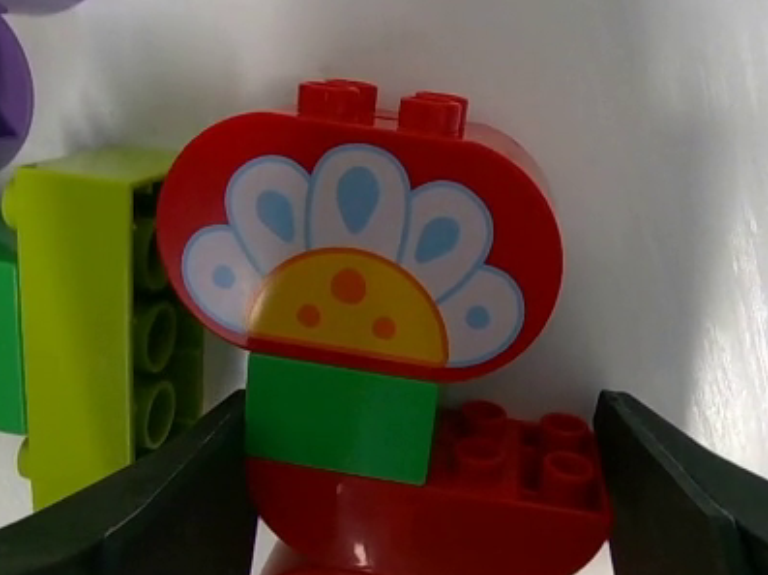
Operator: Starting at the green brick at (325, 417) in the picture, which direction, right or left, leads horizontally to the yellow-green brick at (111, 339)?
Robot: left
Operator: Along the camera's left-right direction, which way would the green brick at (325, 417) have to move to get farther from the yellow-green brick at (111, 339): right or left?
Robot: right
